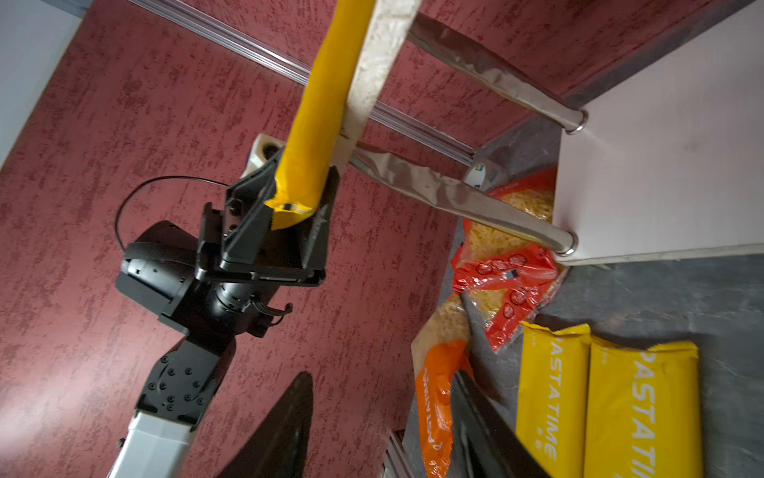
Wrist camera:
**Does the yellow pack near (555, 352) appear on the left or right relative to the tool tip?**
Right

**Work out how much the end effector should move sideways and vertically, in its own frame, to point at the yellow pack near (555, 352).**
Right 21.8 cm, down 18.0 cm

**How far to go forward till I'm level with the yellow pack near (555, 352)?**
16.5 cm

